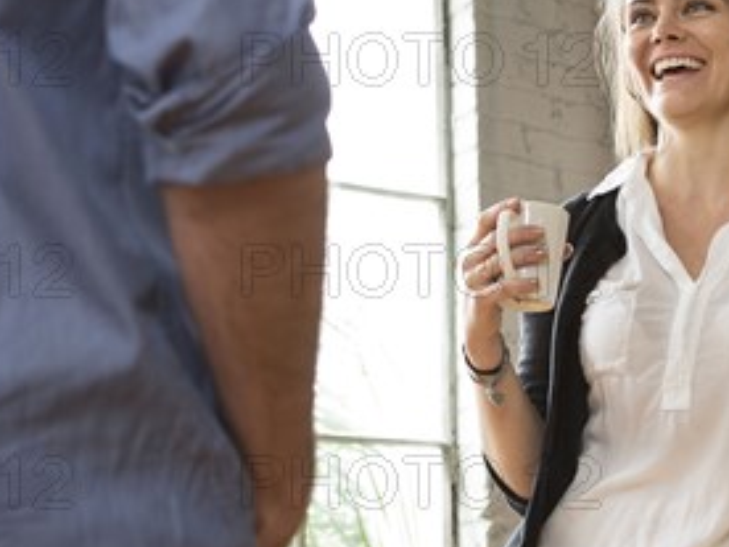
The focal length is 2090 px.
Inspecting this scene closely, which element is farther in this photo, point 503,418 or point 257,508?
point 503,418

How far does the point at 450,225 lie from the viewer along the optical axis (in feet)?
16.9

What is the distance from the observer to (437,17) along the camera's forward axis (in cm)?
525

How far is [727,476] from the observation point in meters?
2.11

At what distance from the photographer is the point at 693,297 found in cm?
223

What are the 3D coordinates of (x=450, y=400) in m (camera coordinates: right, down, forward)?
(0.21, 0.31, 5.15)

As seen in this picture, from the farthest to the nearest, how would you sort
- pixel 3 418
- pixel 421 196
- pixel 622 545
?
1. pixel 421 196
2. pixel 622 545
3. pixel 3 418

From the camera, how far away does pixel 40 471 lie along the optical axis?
0.93 metres

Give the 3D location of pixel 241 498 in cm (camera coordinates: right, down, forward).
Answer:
(-6, 10, 98)

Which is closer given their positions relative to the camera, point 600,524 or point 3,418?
point 3,418

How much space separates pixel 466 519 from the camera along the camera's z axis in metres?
5.08

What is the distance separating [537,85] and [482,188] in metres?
0.36

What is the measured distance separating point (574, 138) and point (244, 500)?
437 cm

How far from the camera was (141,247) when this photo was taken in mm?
969

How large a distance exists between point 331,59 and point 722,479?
302 centimetres

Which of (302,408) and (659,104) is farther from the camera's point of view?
(659,104)

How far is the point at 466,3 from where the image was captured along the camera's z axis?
519 cm

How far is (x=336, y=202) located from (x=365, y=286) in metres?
0.23

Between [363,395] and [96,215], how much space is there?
4.00 meters

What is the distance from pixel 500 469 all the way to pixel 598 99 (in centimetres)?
317

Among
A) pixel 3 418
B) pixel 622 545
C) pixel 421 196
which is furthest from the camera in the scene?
pixel 421 196

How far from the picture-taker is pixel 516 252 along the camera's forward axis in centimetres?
209

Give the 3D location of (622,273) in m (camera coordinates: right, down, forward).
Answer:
(0.28, 0.00, 2.30)
